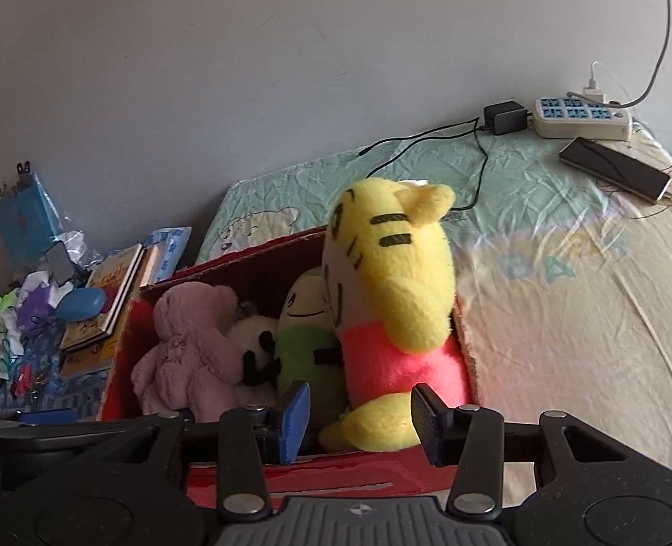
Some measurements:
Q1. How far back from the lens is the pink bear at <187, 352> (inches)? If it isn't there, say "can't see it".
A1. 10.6 inches

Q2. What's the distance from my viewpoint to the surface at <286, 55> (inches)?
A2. 22.0 inches

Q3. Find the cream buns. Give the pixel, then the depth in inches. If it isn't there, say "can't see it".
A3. can't see it

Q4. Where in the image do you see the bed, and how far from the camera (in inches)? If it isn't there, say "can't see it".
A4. <599, 321>, 12.2 inches

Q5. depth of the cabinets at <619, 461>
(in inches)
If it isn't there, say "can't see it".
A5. can't see it

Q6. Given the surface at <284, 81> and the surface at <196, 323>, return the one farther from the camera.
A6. The surface at <284, 81>

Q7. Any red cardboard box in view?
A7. Yes

